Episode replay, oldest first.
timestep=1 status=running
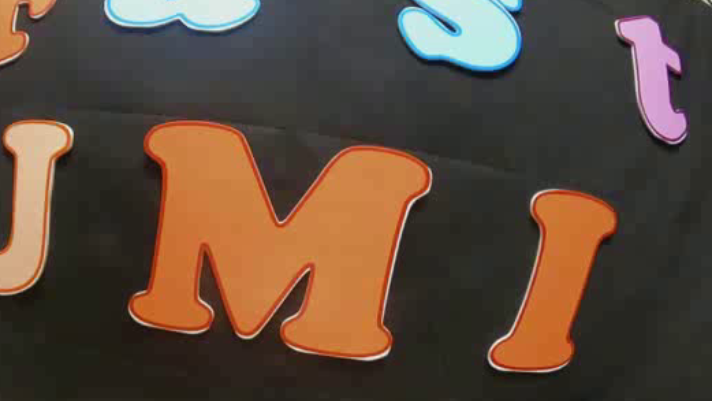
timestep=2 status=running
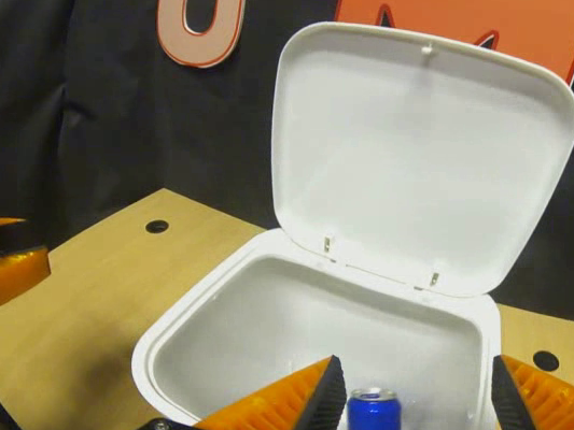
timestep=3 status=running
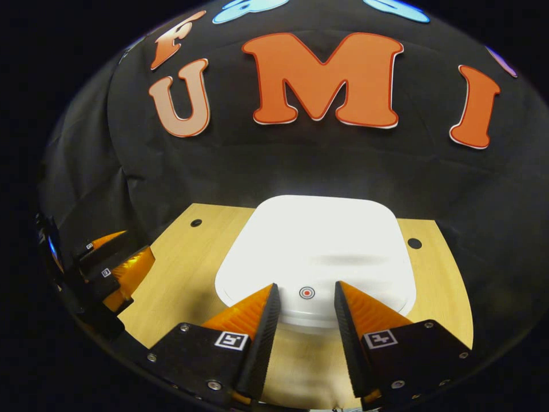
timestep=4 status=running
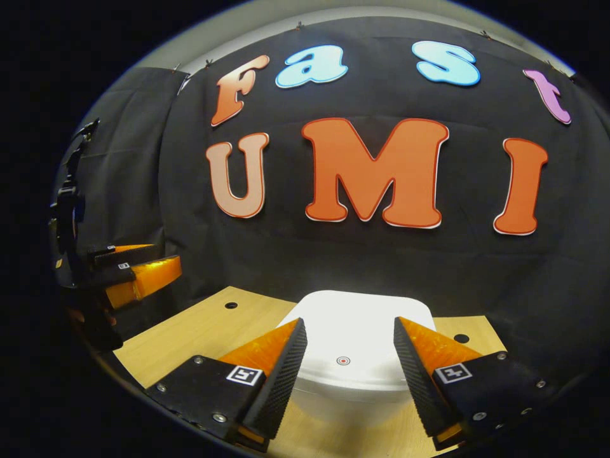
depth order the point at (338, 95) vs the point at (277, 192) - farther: The point at (277, 192).
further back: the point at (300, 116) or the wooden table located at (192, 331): The wooden table located at (192, 331).
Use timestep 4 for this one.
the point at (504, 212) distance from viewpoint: 12.2 in.
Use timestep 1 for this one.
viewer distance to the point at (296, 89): 20.5 in.
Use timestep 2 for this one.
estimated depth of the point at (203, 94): 23.2 in.
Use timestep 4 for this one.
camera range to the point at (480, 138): 11.2 in.
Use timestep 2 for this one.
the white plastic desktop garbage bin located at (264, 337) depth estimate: 11.8 in.
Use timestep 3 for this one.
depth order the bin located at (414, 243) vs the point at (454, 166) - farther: The bin located at (414, 243).
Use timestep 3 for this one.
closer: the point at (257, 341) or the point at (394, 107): The point at (257, 341).
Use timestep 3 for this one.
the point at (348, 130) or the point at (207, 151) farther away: The point at (207, 151).
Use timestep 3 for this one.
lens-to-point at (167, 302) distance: 16.5 in.
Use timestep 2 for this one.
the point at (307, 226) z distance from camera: 10.4 in.
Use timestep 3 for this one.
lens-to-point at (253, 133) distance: 18.0 in.
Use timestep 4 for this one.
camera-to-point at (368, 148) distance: 15.7 in.
